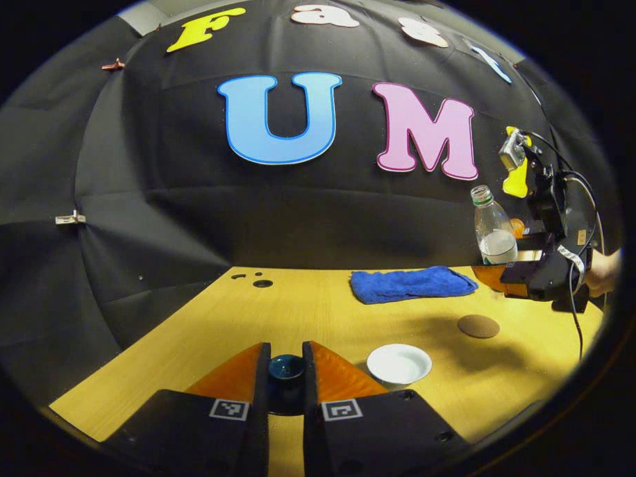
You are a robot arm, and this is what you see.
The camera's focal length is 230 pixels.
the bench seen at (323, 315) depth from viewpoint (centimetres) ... 42.7
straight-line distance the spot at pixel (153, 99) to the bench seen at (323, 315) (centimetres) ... 86.4
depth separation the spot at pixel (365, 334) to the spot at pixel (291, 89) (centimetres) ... 11.4
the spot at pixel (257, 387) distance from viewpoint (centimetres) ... 7.3
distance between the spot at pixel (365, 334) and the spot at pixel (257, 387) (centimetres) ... 32.4
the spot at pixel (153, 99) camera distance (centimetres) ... 42.7
